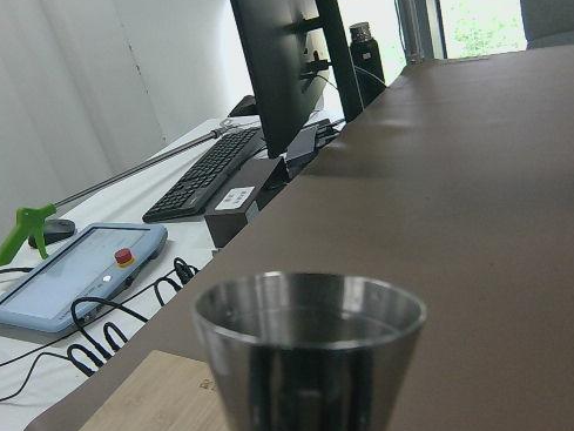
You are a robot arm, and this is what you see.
Relative to the camera, the surface at 149,274 sits at a depth of 94.0cm.
Of the surface at 416,56 and the surface at 551,274, the one farther from the camera is the surface at 416,56.
The vector from the surface at 313,83 to the surface at 551,274 has a length of 69.6cm.
